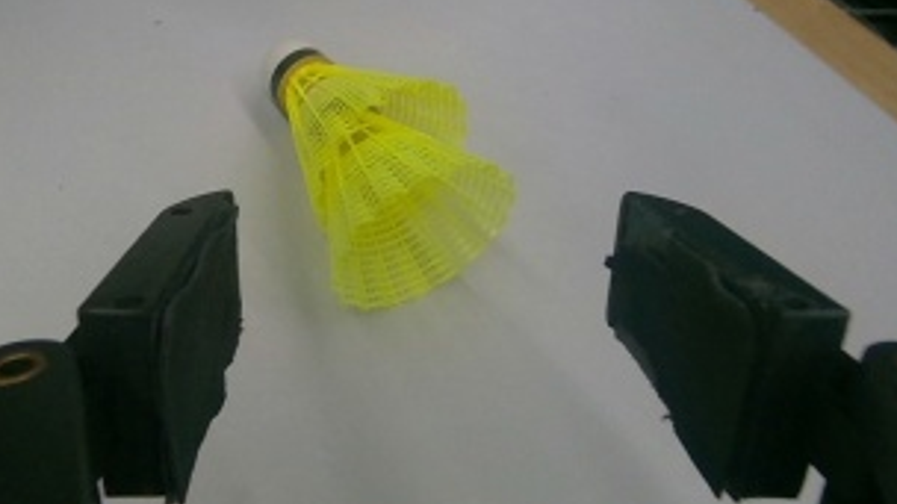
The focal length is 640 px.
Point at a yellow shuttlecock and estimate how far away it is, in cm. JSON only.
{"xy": [370, 166], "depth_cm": 19.3}
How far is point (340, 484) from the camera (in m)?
0.19
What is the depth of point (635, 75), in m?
0.31
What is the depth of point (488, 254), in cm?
23.9
